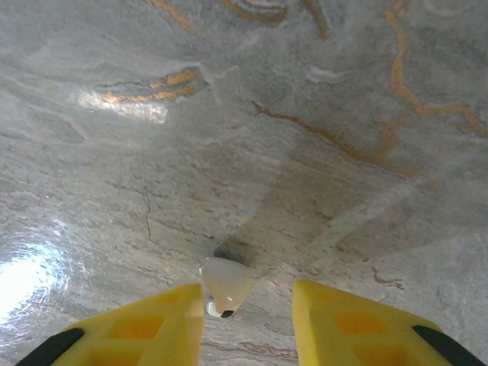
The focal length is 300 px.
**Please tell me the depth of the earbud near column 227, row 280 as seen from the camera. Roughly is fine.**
0.09 m

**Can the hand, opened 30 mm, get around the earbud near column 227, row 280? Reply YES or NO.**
YES

